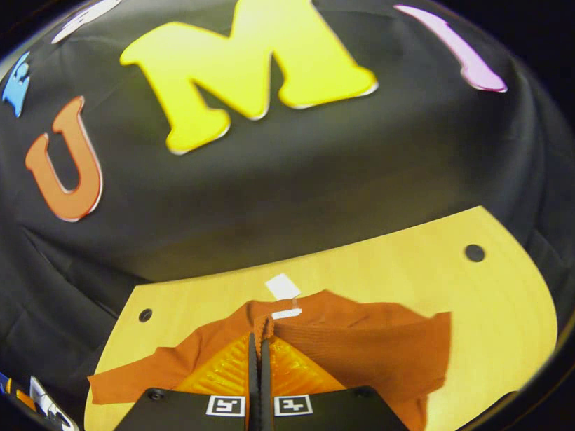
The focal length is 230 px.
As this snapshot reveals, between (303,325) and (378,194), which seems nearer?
(303,325)

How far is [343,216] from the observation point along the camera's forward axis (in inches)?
18.06

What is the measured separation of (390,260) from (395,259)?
0.037 ft

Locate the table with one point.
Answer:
[496,313]

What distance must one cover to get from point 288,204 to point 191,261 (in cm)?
30.2

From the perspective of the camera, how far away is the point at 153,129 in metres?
0.324

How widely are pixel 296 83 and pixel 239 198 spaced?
25.4 cm

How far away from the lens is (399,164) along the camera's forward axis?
382mm

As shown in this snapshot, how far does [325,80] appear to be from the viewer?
29.2cm

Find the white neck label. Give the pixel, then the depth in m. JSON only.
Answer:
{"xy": [287, 313], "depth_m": 0.404}

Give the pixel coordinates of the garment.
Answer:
[369, 348]

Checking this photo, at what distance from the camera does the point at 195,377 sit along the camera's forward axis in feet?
0.239

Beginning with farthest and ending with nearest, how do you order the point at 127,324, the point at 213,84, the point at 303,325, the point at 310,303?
the point at 127,324, the point at 310,303, the point at 303,325, the point at 213,84

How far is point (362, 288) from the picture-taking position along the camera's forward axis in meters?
0.405

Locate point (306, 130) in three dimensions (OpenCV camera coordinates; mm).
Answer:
(33, -157, 342)

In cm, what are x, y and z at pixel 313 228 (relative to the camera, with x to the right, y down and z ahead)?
(5.6, 2.9, 47.3)

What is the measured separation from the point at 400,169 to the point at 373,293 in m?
0.272

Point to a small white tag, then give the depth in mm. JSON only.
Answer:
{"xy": [282, 285], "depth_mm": 473}

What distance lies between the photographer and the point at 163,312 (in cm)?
48.6

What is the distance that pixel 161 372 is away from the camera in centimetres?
31.1

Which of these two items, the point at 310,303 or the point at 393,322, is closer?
the point at 393,322
